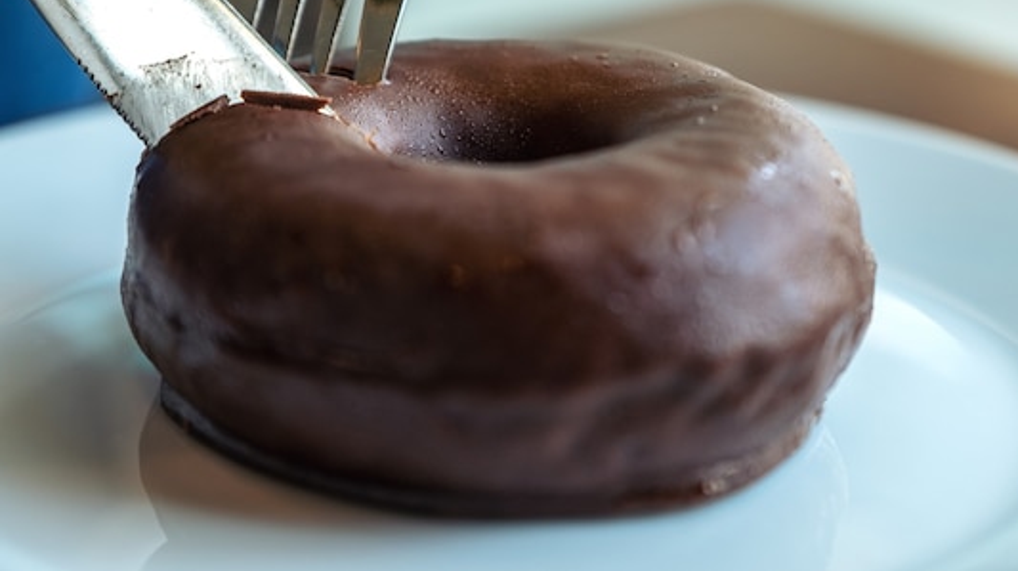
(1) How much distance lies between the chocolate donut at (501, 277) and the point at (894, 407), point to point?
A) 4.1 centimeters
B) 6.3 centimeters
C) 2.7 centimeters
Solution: B
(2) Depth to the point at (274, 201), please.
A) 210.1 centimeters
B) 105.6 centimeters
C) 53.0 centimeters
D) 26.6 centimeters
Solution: D
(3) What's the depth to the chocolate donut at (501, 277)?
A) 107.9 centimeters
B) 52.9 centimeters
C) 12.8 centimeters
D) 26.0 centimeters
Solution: D
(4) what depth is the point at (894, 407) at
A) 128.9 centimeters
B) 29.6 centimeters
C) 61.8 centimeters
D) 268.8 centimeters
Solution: B
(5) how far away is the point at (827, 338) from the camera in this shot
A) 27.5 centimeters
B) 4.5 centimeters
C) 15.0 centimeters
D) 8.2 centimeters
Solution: A
